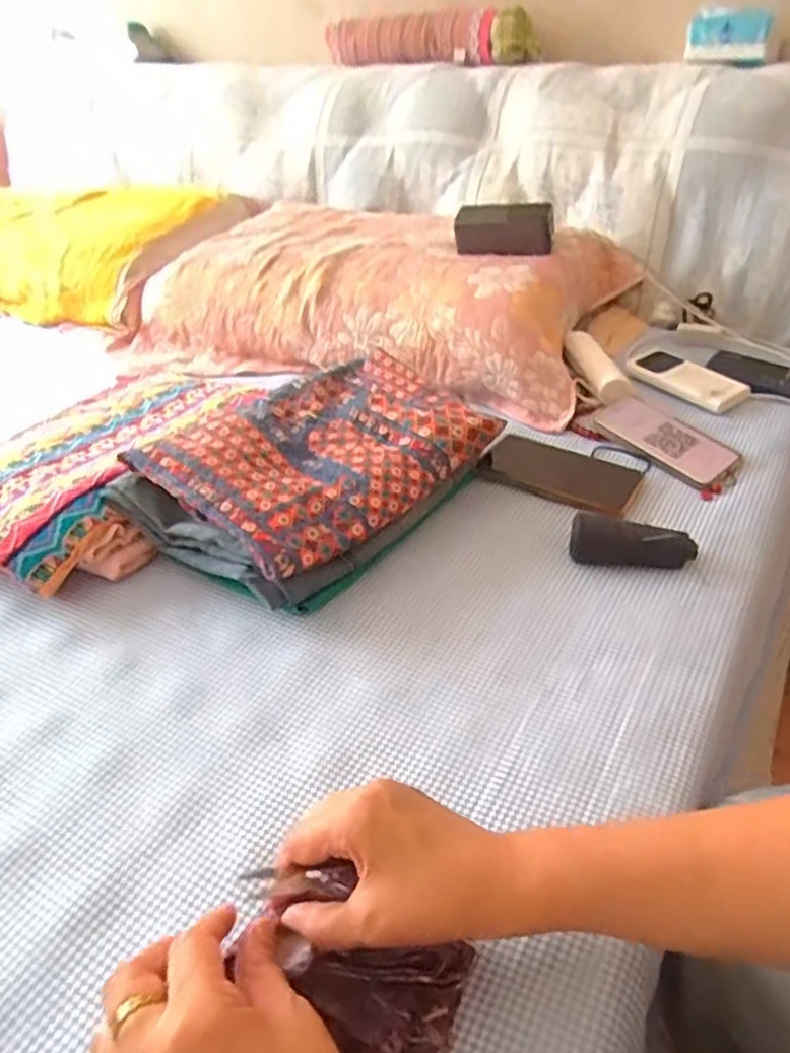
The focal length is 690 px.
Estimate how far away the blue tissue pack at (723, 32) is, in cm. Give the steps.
Endpoints: (685, 36), (774, 36)
True size ~ 12.8 cm
Apparent size = 774 - 685 = 89 px
Depth = focal length * true size / apparent size = 690 * 12.8 / 89 = 99.2 cm
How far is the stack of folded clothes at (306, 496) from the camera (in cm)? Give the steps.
Endpoints: (170, 558), (498, 419)
True size ~ 34.6 cm
Apparent size = sqrt((498 - 170)**2 + (558 - 419)**2) = 356 px
Depth = focal length * true size / apparent size = 690 * 34.6 / 356 = 67.1 cm
